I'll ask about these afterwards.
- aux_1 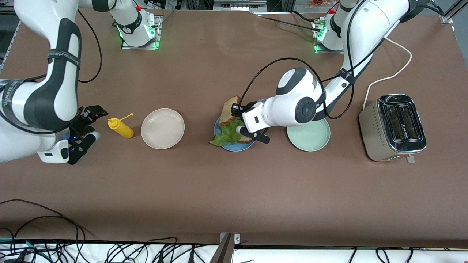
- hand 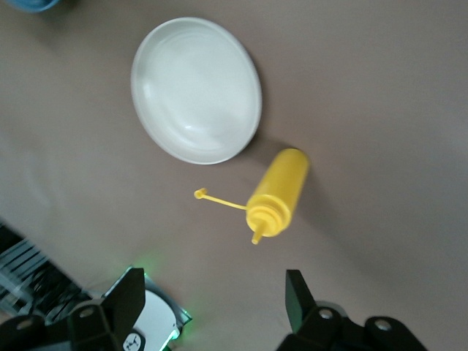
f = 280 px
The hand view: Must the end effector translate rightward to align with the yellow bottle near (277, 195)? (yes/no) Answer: yes
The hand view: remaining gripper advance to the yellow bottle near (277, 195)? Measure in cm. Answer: 13.5 cm
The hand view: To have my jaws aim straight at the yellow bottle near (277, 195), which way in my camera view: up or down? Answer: up
